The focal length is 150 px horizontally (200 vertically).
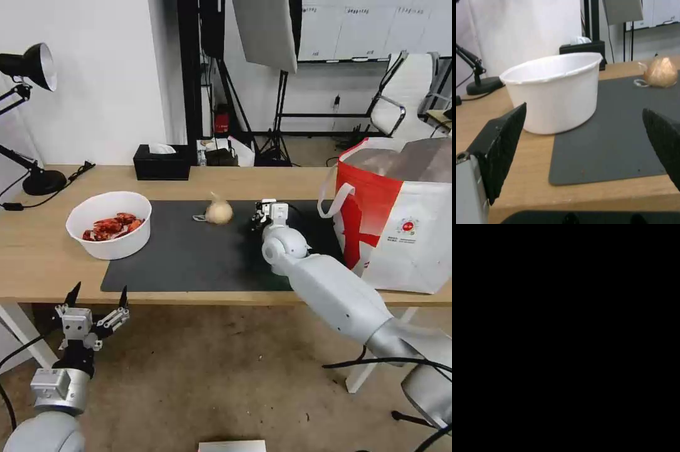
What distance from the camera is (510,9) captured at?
74.6 cm

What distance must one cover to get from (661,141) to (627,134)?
17.4 centimetres

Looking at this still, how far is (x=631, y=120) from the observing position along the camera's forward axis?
30.3 cm

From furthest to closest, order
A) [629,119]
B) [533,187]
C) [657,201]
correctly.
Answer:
[629,119] → [533,187] → [657,201]

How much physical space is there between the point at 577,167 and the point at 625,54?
282.8 cm

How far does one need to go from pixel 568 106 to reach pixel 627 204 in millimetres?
151

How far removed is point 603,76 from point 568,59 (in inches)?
8.00

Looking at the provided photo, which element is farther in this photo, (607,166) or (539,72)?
(539,72)

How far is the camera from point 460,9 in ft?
2.35

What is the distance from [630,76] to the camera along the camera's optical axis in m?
0.55

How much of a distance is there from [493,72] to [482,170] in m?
0.87

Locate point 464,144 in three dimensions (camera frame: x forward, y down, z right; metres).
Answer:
(0.320, 0.052, -0.217)

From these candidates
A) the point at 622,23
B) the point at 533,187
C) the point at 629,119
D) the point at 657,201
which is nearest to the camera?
the point at 657,201

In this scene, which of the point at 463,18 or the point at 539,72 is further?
the point at 463,18

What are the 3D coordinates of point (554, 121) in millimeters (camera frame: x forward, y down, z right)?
(283, 13, -25)

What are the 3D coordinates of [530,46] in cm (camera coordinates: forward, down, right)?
(79.1, -25.6, -19.2)

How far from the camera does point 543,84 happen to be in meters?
0.25

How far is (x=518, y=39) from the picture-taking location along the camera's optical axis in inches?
30.82

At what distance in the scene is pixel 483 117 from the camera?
1.389 ft

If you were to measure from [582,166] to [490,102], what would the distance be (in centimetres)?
43.0

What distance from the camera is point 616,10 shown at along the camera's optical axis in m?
1.78

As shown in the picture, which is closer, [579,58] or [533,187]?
[533,187]

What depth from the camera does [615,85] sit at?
486mm
